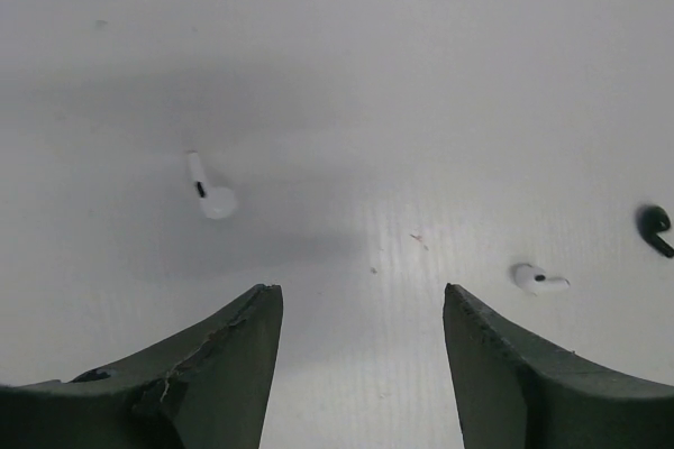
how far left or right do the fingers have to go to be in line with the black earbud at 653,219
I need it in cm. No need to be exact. 16 cm right
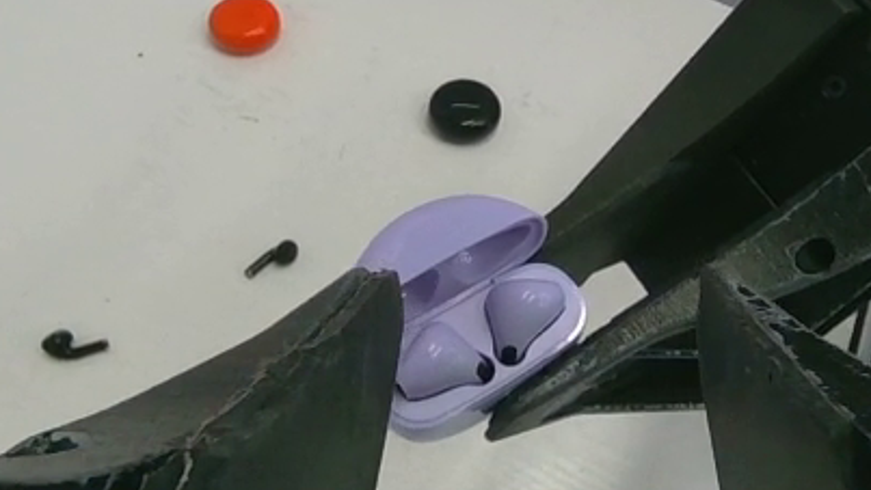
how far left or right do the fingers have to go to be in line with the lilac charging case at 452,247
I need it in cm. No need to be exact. 2 cm left
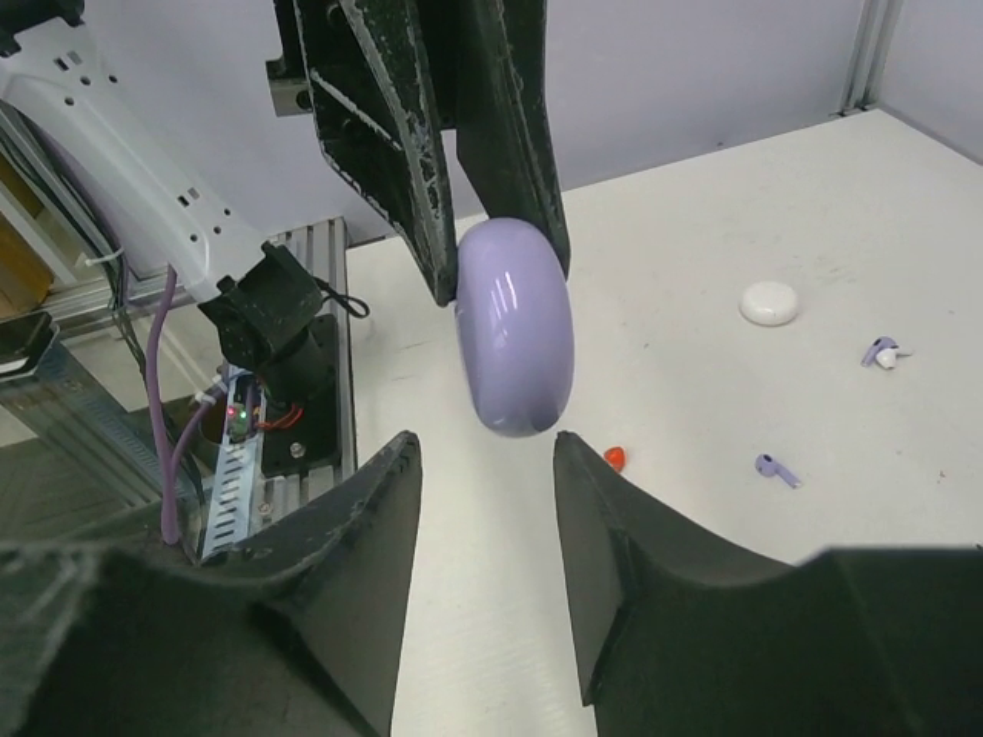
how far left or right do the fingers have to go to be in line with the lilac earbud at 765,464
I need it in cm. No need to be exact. 20 cm right
